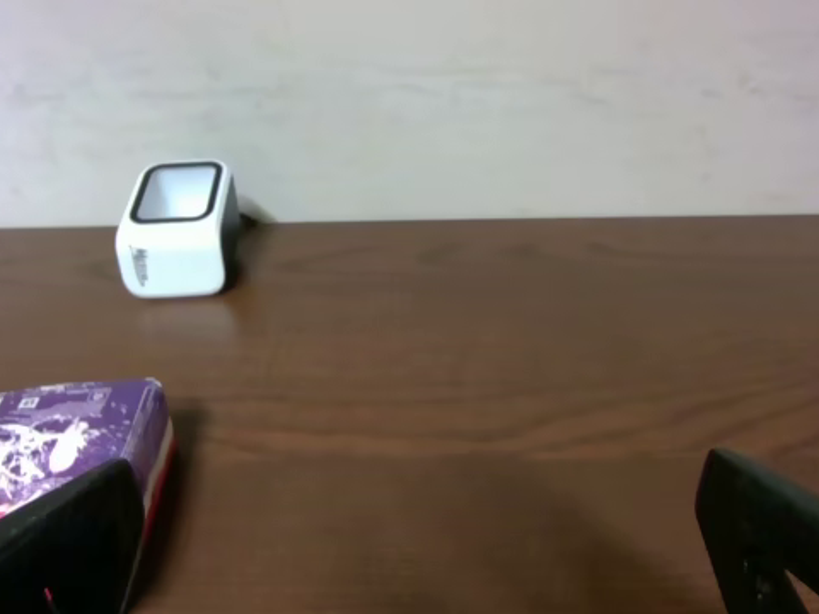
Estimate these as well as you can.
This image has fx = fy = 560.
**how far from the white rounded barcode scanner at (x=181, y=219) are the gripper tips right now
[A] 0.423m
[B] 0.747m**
[A]

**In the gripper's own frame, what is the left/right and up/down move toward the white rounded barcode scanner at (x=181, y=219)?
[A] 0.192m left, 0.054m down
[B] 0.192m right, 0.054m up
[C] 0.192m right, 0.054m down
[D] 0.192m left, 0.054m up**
[A]

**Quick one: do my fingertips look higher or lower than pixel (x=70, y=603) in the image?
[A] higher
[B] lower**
[A]

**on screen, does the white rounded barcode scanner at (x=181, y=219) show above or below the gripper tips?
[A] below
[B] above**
[B]

